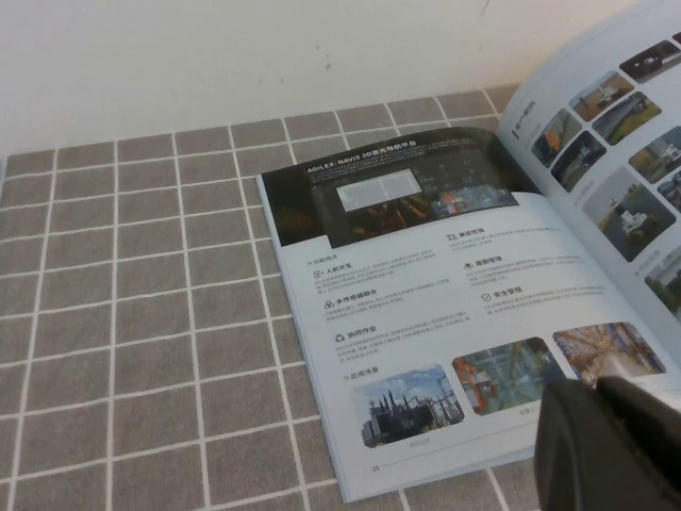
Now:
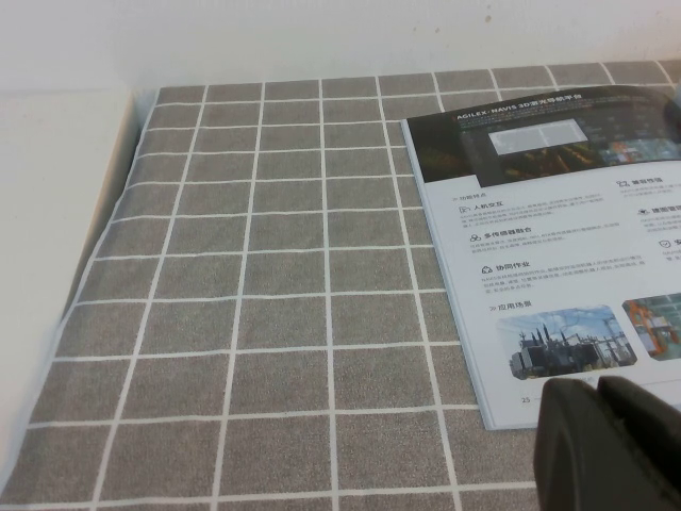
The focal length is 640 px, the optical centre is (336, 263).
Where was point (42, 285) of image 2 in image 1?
out of view
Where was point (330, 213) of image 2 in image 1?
[194, 290]
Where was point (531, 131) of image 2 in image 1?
[373, 183]
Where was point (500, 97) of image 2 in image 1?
[346, 143]
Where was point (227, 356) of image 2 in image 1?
[104, 465]
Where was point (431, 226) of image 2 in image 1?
[289, 294]
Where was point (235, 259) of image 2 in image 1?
[103, 355]
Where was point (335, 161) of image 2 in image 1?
[195, 229]
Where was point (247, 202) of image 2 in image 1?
[110, 287]
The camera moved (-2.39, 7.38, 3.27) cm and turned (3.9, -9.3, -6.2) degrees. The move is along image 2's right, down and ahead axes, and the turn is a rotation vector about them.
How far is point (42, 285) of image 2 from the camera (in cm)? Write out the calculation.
Same point in image 1: out of view, so can't triangulate
Depth by eye ≈ 36.4 cm
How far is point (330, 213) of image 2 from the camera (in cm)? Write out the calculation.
Same point in image 1: (194, 290)
Lens distortion: small
Without the rotation = (194, 290) rotated by (-3.9, 9.3, 6.2) degrees = (295, 323)
Shift in y = 323 − 213 = 110 px
Pixels from centre = 323 − 263 = 60 px
Depth = (focal length × move down − pixels from centre × move ahead) / shift = (640 × 7.38 − 60 × 3.27) / 110 = (4723.2 − 196.2) / 110 = 4527 / 110 = 41.2 cm
